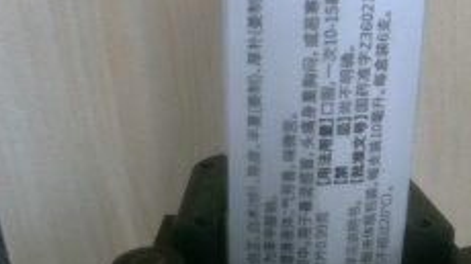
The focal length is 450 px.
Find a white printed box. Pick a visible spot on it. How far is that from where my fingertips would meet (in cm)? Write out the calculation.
Where the fingertips would meet: pixel (286, 185), depth: about 11.2 cm
White printed box: pixel (316, 119), depth: about 6.4 cm
Ahead = object depth - fingertip depth = 6.4 - 11.2 = -4.8 cm
Right of the fingertips: about 0.0 cm
Down from the fingertips: about -1.2 cm
Total distance = sqrt(ahead^2 + right^2 + down^2) = sqrt((-4.8)^2 + 0.0^2 + (-1.2)^2) = 4.9 cm
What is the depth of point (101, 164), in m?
0.165
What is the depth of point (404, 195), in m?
0.070
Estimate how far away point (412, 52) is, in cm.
6.3
